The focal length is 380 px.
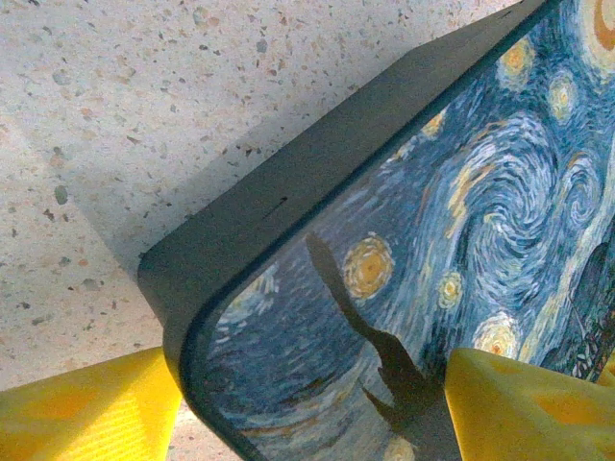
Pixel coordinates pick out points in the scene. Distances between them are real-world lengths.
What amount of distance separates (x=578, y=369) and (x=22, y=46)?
0.202 meters

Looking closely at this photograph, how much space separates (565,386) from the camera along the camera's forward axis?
0.229 feet

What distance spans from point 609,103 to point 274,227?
0.413ft

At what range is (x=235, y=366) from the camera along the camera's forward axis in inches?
2.40

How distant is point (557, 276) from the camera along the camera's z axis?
0.117m

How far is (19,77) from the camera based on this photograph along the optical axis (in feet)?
0.335

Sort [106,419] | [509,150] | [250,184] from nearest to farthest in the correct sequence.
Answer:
[106,419]
[509,150]
[250,184]

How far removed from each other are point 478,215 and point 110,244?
10.7 centimetres

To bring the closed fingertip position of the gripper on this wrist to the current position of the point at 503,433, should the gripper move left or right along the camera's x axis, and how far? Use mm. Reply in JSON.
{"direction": "right", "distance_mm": 34}

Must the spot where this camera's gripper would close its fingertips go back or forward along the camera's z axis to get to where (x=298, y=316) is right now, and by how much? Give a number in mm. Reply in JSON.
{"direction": "back", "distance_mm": 26}

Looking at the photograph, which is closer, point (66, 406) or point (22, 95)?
point (66, 406)

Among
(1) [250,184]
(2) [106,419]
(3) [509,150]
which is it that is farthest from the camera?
(1) [250,184]

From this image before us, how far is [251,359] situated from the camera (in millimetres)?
62

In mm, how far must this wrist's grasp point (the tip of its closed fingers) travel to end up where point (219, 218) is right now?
48

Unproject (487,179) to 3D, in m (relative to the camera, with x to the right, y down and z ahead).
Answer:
(0.045, -0.013, 0.093)

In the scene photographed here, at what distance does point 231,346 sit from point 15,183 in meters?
0.088

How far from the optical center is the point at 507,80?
0.306ft

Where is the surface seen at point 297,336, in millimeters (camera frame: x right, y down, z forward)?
(-2, 19, 67)

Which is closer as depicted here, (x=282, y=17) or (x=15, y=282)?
(x=15, y=282)

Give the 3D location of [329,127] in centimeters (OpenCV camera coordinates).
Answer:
(0.8, -3.6, 13.1)

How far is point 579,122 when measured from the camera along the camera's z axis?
114mm

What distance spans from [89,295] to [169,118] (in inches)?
2.44

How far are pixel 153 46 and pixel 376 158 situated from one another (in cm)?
8.9

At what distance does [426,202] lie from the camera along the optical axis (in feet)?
0.268

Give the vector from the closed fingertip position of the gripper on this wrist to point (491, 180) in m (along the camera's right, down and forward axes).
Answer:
(0.045, -0.047, 0.000)

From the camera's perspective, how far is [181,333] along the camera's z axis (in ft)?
0.200
